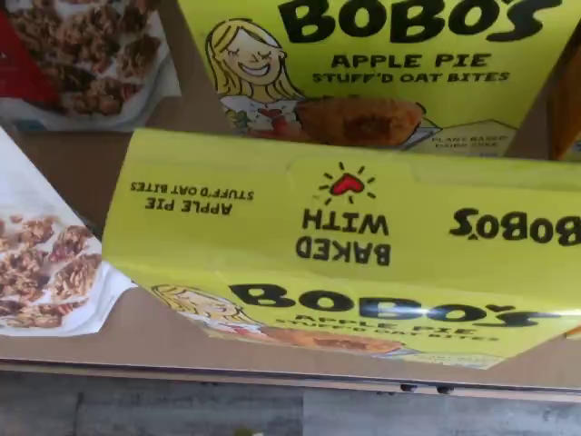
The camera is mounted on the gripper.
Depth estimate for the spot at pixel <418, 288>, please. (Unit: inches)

6.4 in

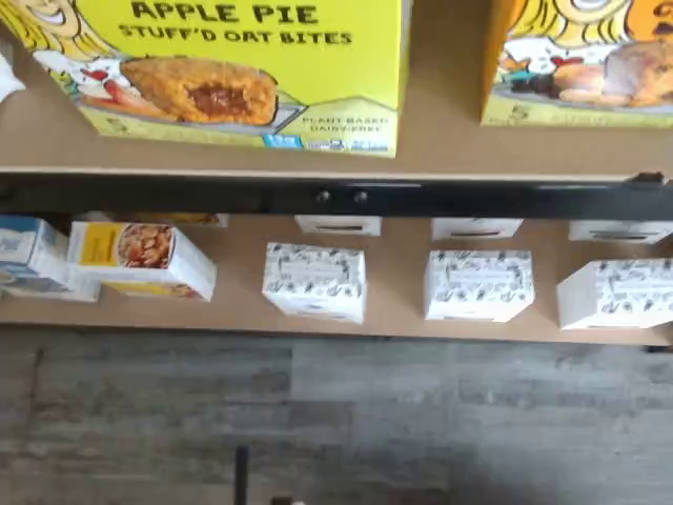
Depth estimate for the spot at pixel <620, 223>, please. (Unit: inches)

33.3 in

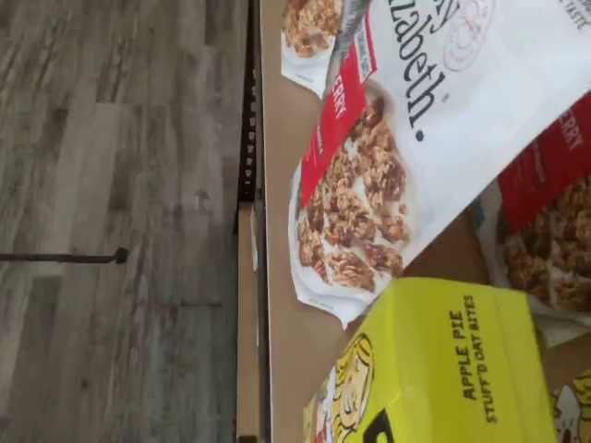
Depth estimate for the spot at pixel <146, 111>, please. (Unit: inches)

55.7 in

